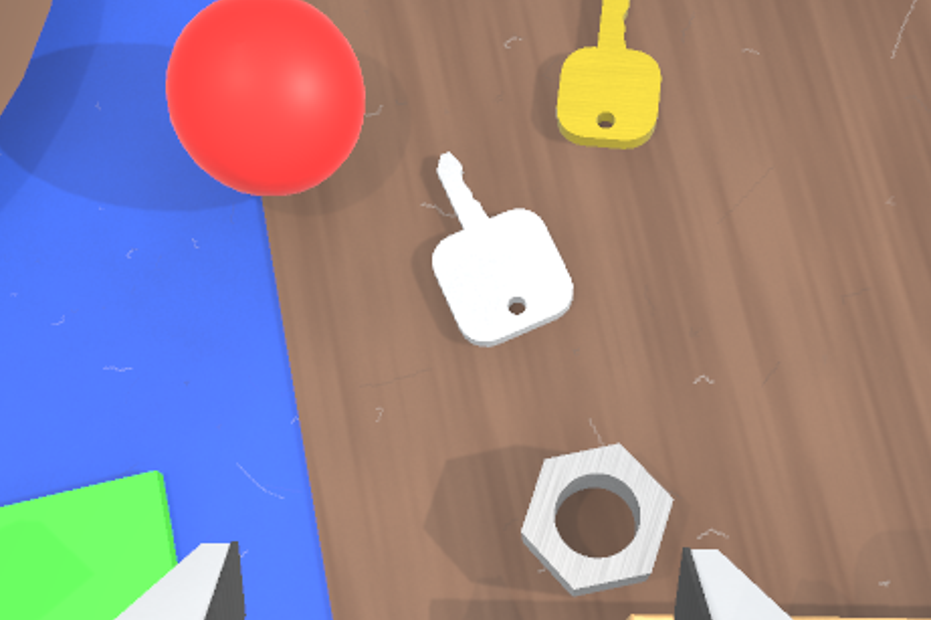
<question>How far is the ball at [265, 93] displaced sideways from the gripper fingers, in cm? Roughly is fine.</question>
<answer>4 centimeters to the left</answer>
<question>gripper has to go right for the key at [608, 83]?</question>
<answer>yes</answer>
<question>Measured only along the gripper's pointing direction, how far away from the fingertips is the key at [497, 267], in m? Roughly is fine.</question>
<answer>0.11 meters</answer>
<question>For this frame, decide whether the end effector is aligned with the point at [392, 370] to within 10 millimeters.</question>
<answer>no</answer>
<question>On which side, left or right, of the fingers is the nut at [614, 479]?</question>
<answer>right</answer>
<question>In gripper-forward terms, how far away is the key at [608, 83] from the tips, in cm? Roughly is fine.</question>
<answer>13 centimeters</answer>
